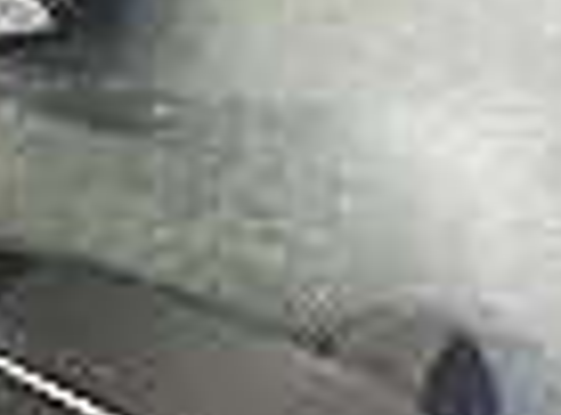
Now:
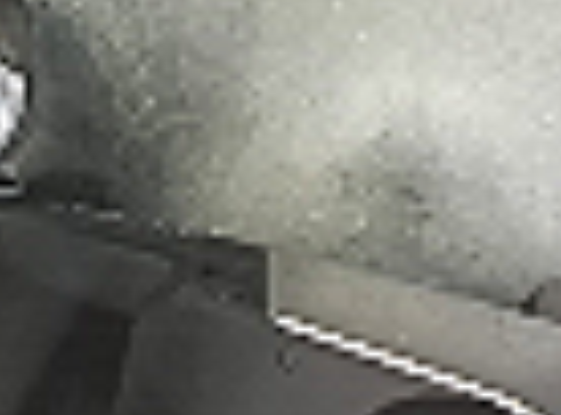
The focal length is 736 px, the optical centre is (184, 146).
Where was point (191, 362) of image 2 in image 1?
out of view
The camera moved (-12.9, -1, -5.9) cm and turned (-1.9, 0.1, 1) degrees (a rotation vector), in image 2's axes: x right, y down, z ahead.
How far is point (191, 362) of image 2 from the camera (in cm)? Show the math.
Same point in image 1: out of view, so can't triangulate
Estimated depth ~ 36.9 cm
